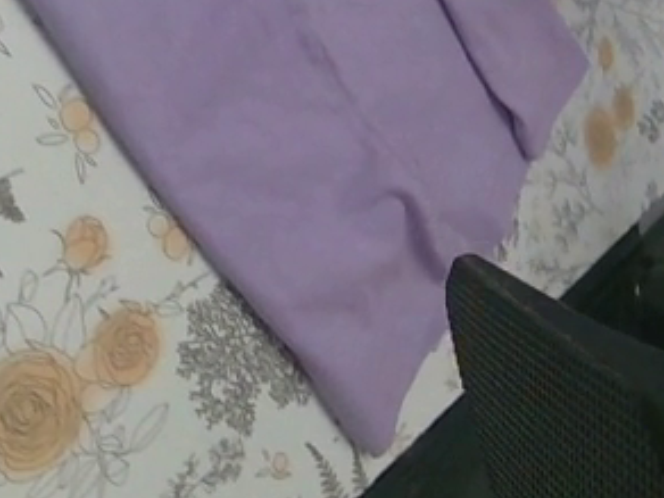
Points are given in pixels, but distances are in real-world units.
[request] I'd like to know the distance between the point at (401, 415) and the point at (119, 426).
[reply] 157 millimeters
[request] Between the point at (660, 17) and the point at (242, 62), what's the distance?
[reply] 403 millimeters
[request] From this vantage point, how far off is the point at (158, 51)?
[reply] 316 millimeters
[request] Tell me how far into the scene the point at (660, 17) sits, measured from the camera.
[reply] 641 millimeters
[request] Estimate how far the point at (53, 158) lies from the point at (158, 51) in the physical scene.
[reply] 59 millimeters
[request] Which sits further from the lens, the point at (119, 426) or the point at (401, 415)?
[reply] The point at (401, 415)
